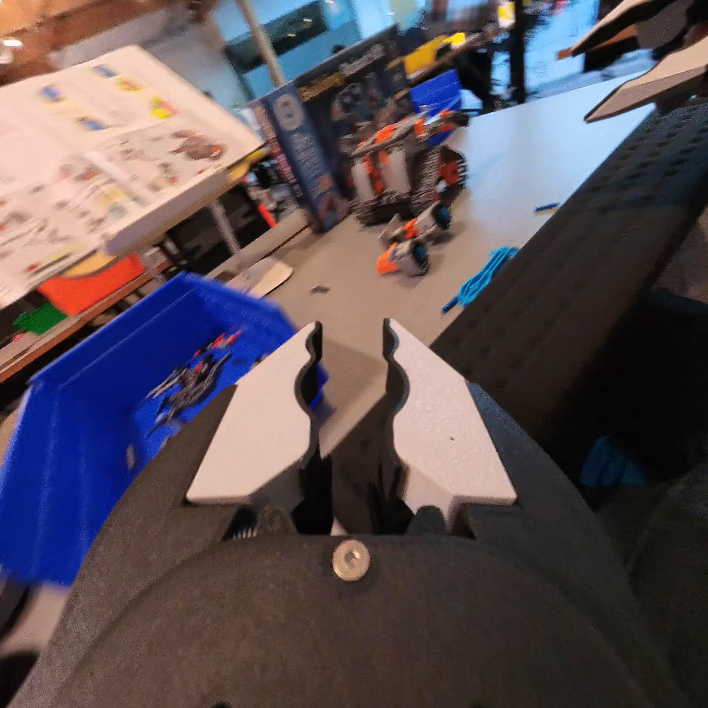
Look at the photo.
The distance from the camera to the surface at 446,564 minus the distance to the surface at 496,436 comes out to -2.7 centimeters.
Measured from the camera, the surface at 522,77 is 131.9 centimeters away.
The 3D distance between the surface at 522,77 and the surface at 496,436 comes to 190.2 centimeters.
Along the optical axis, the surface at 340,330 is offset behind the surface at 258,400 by 26.0 centimeters.
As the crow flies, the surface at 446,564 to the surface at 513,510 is 2.1 centimeters.
